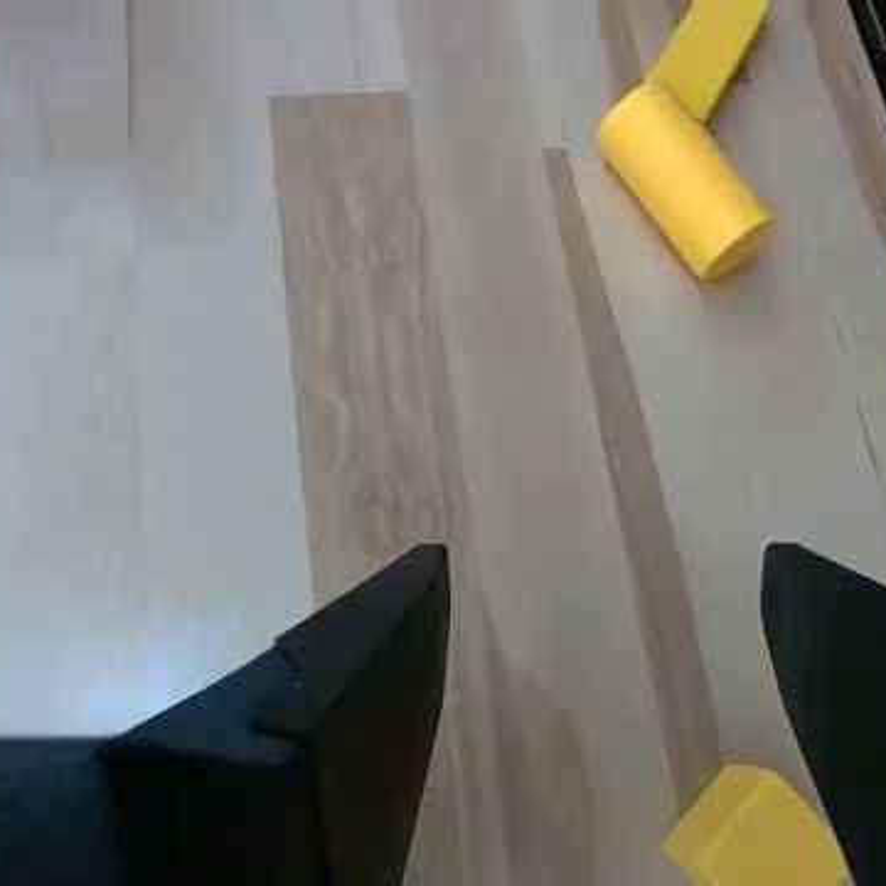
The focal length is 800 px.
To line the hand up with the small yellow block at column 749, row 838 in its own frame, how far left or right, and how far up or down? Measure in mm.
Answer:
41mm right; 93mm down.
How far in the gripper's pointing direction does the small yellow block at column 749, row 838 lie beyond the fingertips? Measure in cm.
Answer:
~4.7cm.
